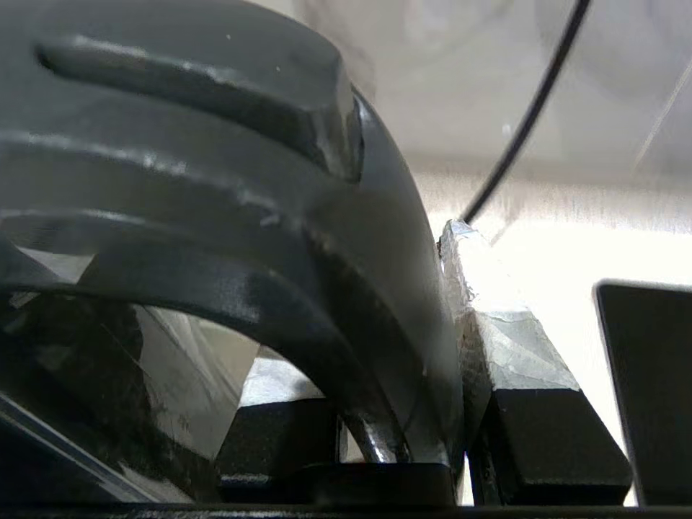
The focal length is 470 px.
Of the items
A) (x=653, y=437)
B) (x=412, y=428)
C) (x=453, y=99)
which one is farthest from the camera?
(x=453, y=99)

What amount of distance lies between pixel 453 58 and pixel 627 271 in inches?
8.06

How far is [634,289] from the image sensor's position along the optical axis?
0.337 m

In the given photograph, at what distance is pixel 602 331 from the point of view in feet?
1.052

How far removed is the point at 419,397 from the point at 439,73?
28.3 cm

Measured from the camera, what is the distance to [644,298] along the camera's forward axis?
1.090 ft

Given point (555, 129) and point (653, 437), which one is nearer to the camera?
point (653, 437)

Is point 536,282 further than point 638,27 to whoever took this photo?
Yes

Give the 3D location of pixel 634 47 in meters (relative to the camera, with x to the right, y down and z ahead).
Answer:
(0.177, -0.130, 0.283)

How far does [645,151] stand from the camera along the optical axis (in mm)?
334

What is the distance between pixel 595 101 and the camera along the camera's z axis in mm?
313

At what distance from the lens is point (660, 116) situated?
0.313 meters

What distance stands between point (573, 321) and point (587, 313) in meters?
0.013

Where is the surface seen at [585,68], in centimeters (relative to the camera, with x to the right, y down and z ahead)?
(15.3, -12.3, 29.7)

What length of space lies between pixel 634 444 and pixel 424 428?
265 mm

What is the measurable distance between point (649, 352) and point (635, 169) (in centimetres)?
13.8

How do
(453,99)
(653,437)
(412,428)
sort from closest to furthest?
(412,428) → (653,437) → (453,99)

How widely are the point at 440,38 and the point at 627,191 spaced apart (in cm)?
19.3

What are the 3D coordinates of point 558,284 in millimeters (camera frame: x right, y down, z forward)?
(158, 19, 345)

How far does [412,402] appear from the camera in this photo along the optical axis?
72mm

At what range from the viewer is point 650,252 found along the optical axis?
35.7 centimetres

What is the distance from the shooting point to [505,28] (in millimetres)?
285
